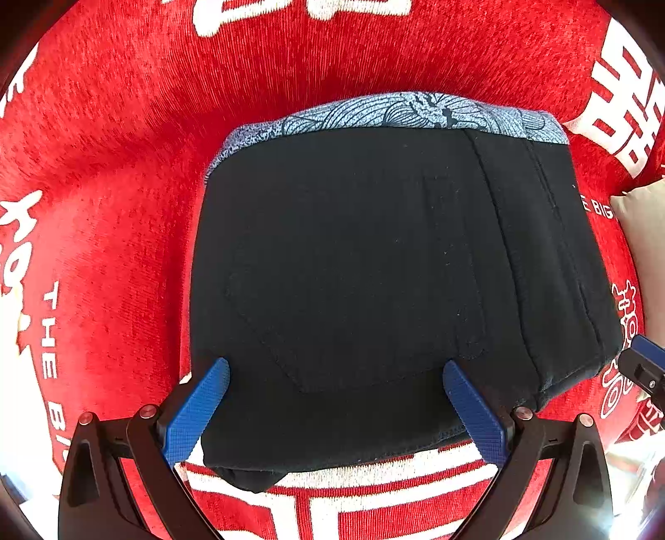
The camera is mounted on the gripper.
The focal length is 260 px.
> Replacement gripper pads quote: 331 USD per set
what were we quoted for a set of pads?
331 USD
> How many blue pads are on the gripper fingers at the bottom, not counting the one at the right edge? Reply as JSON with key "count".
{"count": 2}
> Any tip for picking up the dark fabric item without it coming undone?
Pinch through all the folded layers and lift slowly so it stays folded.
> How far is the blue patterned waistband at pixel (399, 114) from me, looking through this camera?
11.4 cm
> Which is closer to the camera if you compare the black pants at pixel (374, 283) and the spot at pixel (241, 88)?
the black pants at pixel (374, 283)
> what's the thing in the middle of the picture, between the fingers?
folded black garment
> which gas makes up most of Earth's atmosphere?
Nitrogen
